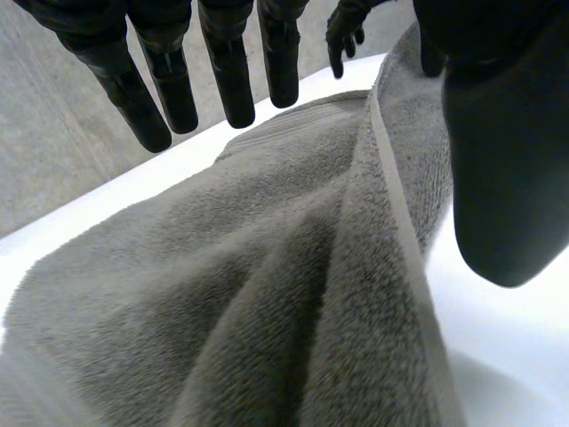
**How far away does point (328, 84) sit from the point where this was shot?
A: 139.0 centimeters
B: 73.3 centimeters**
B

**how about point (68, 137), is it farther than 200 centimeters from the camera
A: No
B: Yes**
A

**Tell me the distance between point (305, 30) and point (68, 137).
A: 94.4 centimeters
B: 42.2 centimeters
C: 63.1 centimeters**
C

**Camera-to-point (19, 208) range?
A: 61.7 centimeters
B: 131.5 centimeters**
A

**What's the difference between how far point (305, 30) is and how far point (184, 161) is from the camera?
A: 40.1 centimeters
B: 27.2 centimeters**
B

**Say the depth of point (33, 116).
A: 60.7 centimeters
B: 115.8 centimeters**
A

